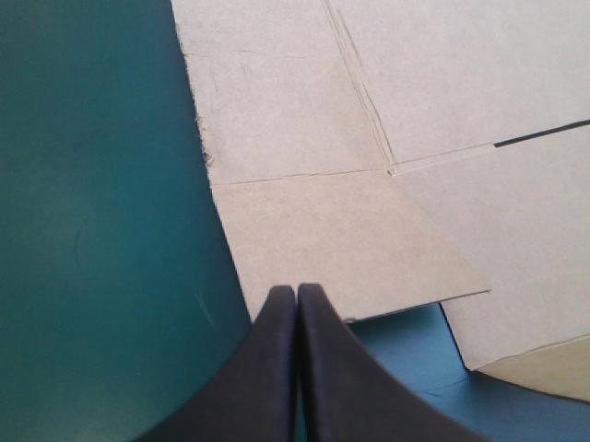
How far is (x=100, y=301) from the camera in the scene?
226mm

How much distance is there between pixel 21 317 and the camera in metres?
0.224

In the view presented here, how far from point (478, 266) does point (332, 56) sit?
0.153 m

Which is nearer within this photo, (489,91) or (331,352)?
(331,352)

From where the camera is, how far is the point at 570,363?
0.203 meters

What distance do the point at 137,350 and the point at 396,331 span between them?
0.121 meters

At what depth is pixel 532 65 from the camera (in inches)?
10.87

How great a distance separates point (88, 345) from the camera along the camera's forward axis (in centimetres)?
21.7

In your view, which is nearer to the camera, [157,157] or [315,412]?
[315,412]

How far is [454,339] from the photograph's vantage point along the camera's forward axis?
0.688 ft

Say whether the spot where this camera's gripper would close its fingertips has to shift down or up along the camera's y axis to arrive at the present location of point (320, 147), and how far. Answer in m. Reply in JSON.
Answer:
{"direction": "up", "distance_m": 0.060}

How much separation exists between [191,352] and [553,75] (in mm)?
255

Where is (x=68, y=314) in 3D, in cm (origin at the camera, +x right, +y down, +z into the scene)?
(-10.8, 5.7, 22.4)

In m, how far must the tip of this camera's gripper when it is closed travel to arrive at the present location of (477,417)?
0.124

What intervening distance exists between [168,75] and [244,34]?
56mm

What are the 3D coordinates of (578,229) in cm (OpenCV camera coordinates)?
(14.3, 1.6, 22.9)

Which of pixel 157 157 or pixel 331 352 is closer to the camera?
pixel 331 352

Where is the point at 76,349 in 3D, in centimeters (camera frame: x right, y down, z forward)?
(-10.1, 7.1, 21.7)

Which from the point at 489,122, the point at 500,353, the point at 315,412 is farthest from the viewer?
the point at 489,122

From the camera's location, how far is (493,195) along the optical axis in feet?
0.788

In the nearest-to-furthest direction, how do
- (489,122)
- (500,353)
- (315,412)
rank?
1. (315,412)
2. (500,353)
3. (489,122)

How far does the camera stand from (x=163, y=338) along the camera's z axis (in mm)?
217

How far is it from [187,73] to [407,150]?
5.49 inches

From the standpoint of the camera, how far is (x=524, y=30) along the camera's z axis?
288 mm

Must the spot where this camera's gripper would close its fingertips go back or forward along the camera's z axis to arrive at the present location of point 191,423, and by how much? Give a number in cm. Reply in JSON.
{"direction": "back", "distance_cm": 5.8}

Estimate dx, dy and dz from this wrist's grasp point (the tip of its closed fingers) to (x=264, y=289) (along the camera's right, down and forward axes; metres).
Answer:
(-0.013, 0.008, 0.074)

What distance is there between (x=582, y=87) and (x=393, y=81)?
108 millimetres
